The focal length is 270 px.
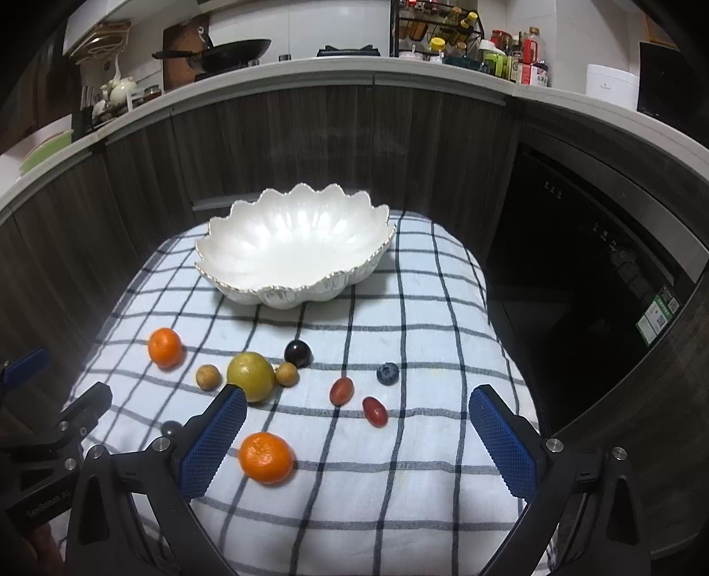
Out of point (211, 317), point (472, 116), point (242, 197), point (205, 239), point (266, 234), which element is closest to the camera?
point (211, 317)

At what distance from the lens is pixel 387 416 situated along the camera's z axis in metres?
0.22

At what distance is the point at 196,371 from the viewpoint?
0.795ft

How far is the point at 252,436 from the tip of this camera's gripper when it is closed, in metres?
0.12

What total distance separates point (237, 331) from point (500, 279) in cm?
72.8

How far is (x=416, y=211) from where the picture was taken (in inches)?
30.03

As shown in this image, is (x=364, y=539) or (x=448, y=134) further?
(x=448, y=134)

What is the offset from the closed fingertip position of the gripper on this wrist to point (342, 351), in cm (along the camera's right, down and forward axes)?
(-1.8, 1.3, 15.8)

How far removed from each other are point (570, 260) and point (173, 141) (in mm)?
1068

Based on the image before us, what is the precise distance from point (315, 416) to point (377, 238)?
254 mm

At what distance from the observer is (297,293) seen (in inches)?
10.90

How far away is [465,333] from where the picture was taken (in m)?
0.29

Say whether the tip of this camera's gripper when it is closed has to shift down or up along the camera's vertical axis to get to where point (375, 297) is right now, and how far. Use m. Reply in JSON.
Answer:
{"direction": "up", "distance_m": 0.047}

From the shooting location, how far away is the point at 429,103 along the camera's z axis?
0.53m

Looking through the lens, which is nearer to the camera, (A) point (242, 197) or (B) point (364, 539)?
(B) point (364, 539)

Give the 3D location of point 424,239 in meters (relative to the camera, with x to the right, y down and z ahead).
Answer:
(0.111, -0.110, 0.438)

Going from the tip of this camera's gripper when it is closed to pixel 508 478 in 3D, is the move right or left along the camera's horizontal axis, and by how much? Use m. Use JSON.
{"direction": "right", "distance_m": 0.049}

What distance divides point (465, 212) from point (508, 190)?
155mm

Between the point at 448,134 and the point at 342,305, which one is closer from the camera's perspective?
the point at 342,305

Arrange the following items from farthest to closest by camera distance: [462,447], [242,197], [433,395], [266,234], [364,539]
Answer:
[242,197]
[266,234]
[433,395]
[462,447]
[364,539]

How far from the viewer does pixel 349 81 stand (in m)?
0.50

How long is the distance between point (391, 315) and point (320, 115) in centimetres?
56.7

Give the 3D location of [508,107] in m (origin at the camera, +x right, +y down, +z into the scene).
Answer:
(0.400, -0.527, 0.501)

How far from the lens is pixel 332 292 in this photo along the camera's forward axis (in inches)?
11.69

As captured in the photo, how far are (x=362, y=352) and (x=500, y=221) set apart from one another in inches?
26.35

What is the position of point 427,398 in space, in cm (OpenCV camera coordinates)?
(6.5, 8.8, 24.2)

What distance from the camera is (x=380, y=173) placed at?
0.68m
